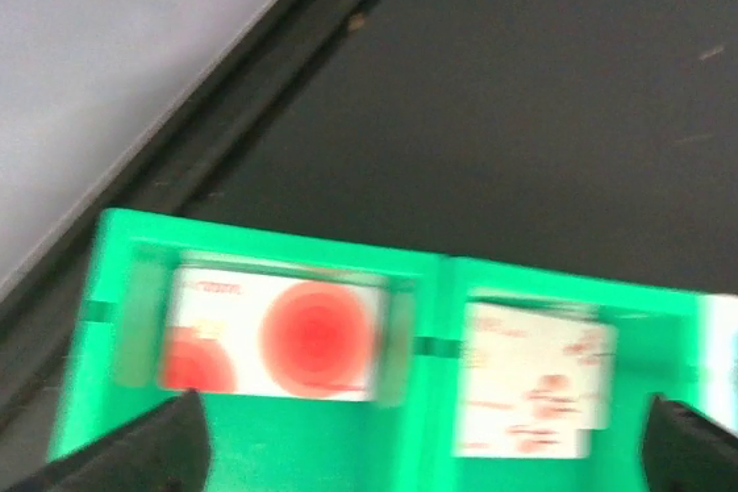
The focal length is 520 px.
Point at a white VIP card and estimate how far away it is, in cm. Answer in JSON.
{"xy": [246, 334], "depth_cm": 23.0}
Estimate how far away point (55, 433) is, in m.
0.23
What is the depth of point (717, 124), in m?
0.34
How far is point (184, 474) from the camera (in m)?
0.09
